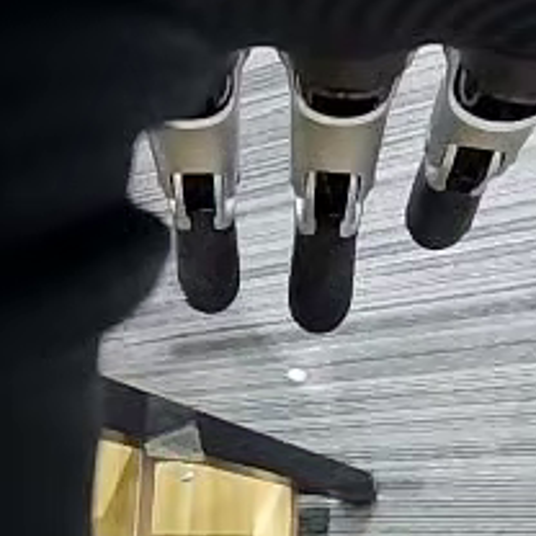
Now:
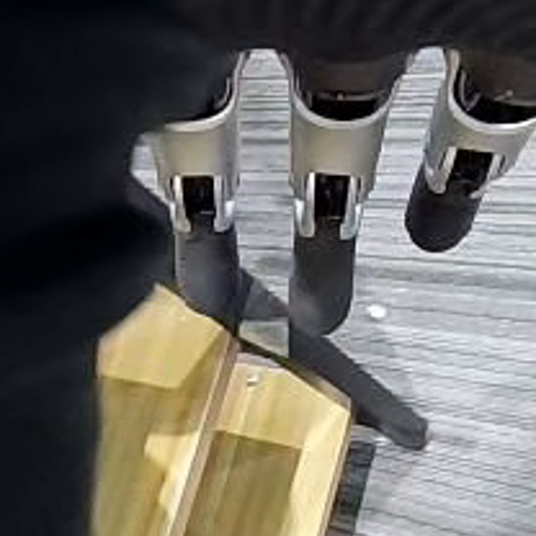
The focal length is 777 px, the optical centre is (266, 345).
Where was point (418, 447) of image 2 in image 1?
[369, 499]
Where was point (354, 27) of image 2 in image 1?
on the gripper
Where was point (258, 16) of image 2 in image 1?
on the gripper
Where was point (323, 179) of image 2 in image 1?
on the gripper
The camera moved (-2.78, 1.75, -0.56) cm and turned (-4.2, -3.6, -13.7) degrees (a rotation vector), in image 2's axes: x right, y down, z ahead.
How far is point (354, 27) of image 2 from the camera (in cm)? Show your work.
Match in image 1: it moves with the camera, so can't triangulate
Estimated depth ≈ 7.4 cm
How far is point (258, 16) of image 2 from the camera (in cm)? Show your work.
Match in image 1: it moves with the camera, so can't triangulate
Estimated depth ≈ 7.0 cm
